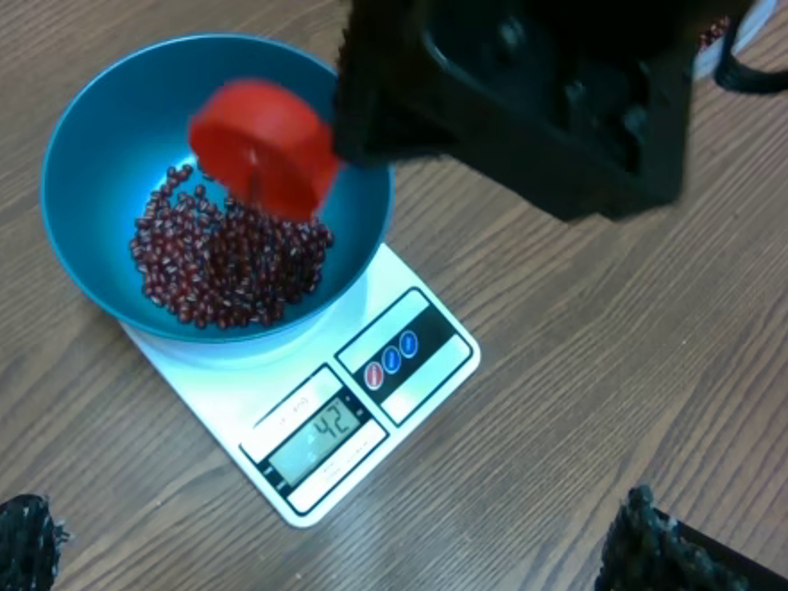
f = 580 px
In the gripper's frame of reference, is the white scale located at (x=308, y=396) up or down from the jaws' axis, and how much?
down 11.0 centimeters

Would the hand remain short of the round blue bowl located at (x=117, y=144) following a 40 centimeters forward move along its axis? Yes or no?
no

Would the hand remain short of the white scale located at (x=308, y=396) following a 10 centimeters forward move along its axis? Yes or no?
yes

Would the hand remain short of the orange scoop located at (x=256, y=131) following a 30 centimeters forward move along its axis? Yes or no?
no

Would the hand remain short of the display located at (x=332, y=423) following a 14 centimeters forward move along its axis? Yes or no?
yes

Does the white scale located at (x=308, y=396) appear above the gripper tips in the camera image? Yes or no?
yes

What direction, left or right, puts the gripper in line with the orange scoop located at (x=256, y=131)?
left

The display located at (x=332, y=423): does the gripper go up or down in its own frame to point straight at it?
down

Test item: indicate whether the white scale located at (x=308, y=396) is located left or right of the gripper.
left

